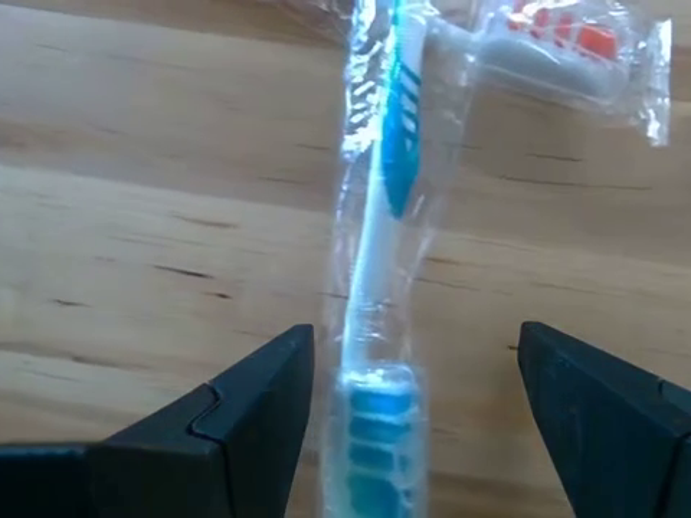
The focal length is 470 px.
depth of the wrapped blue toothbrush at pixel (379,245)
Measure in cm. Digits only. 11.2
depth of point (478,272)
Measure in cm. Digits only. 11.4
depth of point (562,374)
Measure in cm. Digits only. 8.2
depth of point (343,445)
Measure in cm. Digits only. 9.4
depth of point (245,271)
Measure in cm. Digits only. 11.9
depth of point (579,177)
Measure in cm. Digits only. 11.4
